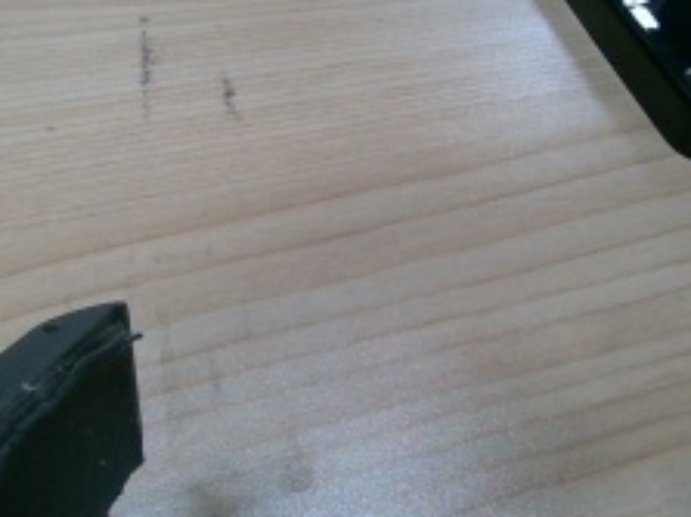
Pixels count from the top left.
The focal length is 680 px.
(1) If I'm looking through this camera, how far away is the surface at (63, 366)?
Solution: Approximately 73 millimetres.
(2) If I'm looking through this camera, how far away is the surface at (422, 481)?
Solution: Approximately 117 millimetres.
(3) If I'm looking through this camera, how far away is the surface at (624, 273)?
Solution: Approximately 142 millimetres.
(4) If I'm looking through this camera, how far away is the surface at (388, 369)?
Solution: Approximately 130 millimetres.
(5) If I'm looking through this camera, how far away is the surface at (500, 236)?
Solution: Approximately 149 millimetres.
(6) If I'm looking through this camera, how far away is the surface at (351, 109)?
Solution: Approximately 173 millimetres.
